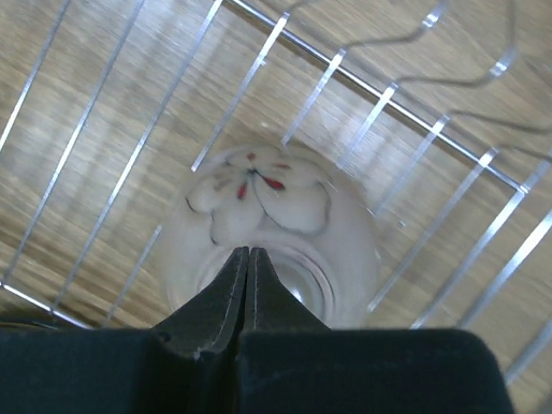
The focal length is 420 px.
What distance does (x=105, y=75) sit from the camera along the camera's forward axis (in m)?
0.223

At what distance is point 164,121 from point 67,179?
0.220 feet

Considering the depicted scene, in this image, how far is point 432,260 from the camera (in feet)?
0.832

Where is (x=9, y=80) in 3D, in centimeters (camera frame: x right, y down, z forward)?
(-14.6, -6.9, 22.4)

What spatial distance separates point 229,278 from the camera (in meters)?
0.112

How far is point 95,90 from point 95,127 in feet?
0.065

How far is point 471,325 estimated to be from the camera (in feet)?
0.869

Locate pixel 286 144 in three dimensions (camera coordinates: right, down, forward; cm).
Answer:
(0.6, -3.5, 23.5)

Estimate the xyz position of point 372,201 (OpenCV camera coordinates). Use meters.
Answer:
(0.055, -0.003, 0.244)

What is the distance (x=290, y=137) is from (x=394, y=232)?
0.083 m

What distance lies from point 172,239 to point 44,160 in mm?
107

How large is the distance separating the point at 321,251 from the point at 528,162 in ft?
0.481

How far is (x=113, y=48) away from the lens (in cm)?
22.1

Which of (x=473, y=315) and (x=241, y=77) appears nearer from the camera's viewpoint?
(x=241, y=77)

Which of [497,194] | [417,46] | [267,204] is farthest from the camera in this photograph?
[497,194]

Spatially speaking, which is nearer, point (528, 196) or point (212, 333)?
point (212, 333)

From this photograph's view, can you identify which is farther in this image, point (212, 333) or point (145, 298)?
point (145, 298)

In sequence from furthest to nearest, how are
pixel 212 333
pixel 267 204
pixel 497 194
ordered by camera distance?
pixel 497 194, pixel 267 204, pixel 212 333

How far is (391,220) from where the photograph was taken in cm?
24.7

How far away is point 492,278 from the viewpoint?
0.843 ft

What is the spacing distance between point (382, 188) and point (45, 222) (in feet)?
0.651

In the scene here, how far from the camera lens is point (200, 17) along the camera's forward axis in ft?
0.713

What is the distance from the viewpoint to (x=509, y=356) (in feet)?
0.889
